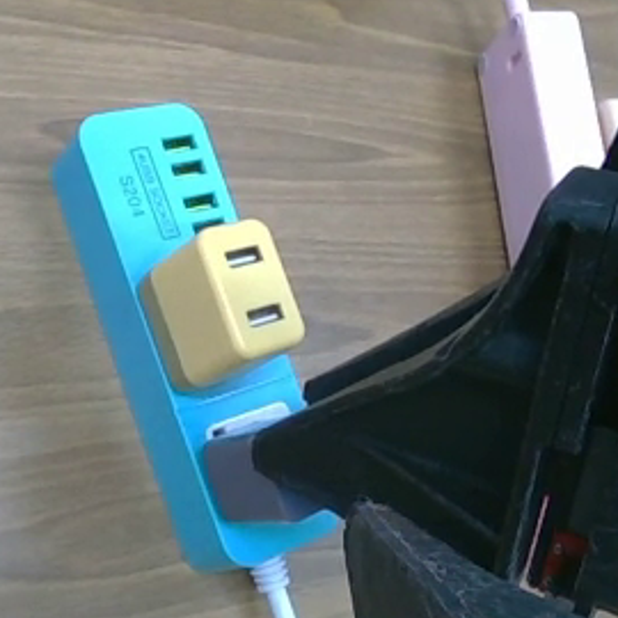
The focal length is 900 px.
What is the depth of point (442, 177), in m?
0.400
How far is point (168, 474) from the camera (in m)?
0.300
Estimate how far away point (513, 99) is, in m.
0.391
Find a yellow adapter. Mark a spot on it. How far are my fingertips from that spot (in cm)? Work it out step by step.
Where the fingertips would meet: at (142, 520), depth: about 14.9 cm
Yellow adapter: at (220, 305), depth: about 25.1 cm
Ahead = object depth - fingertip depth = 25.1 - 14.9 = 10.2 cm
Right of the fingertips: about 1.8 cm
Down from the fingertips: about -4.9 cm
Straight-line distance = sqrt(ahead^2 + right^2 + down^2) = sqrt(10.2^2 + 1.8^2 + (-4.9)^2) = 11.5 cm
